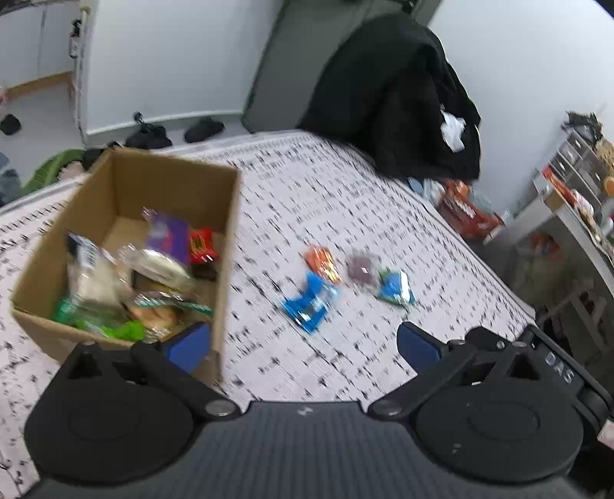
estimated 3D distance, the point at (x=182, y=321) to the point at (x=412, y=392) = 20.3 cm.
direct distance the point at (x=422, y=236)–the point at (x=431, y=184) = 22.9 cm.
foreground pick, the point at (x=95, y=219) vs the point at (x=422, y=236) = The point at (x=95, y=219).
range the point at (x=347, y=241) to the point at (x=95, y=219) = 31.3 cm.
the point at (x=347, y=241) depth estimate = 39.0 cm.
